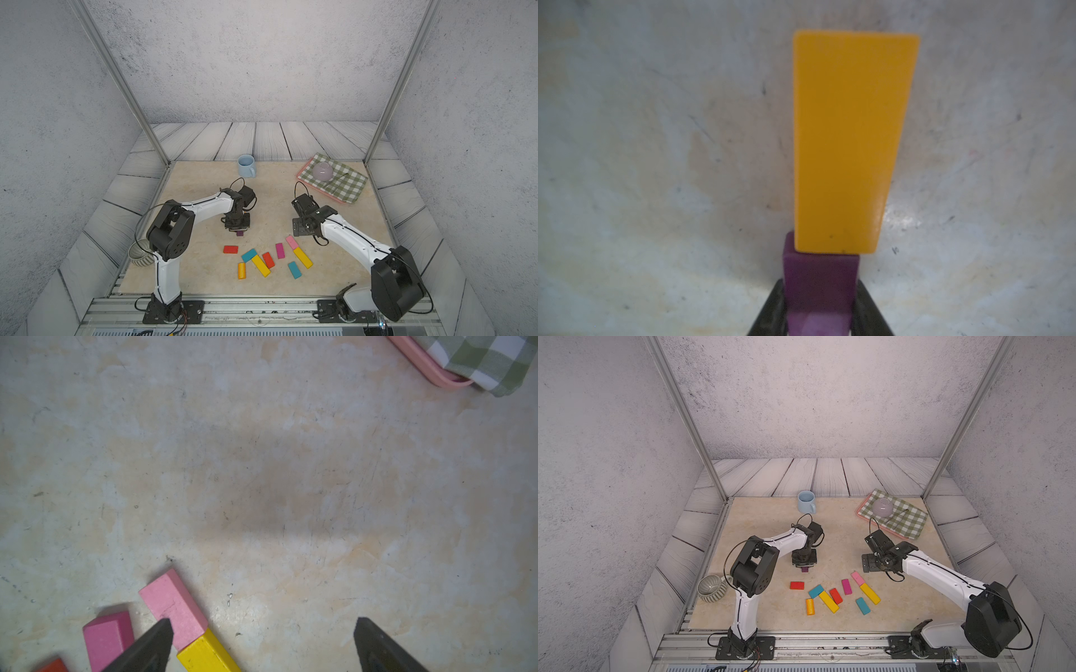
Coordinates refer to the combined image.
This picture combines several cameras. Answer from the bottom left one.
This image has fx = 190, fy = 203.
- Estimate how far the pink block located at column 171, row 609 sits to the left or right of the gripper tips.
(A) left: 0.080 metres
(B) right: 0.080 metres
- (A) left: 0.080 metres
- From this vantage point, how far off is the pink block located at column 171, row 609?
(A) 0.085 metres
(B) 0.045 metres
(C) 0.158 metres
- (C) 0.158 metres
